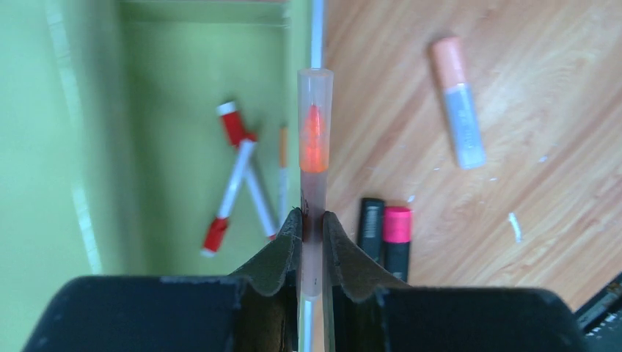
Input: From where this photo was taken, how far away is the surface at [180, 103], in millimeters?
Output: Around 236 mm
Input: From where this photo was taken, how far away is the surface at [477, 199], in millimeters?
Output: Around 311 mm
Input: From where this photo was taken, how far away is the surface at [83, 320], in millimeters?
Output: Around 31 mm
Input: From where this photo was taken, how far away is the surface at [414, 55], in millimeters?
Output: Around 285 mm
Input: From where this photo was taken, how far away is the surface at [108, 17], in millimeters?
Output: Around 160 mm
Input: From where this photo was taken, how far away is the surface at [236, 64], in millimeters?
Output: Around 231 mm
